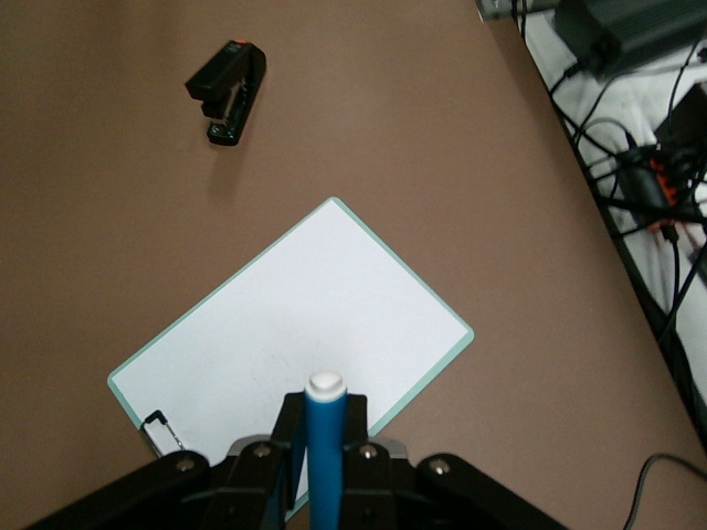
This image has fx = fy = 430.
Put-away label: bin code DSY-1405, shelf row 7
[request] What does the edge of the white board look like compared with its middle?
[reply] It has a pale green border around a white middle.
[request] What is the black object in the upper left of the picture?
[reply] a stapler
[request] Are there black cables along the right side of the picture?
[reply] yes, several
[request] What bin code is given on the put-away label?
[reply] DSY-1405
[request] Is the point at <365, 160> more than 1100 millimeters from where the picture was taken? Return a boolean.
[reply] false
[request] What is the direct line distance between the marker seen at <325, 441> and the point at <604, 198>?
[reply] 461 millimeters
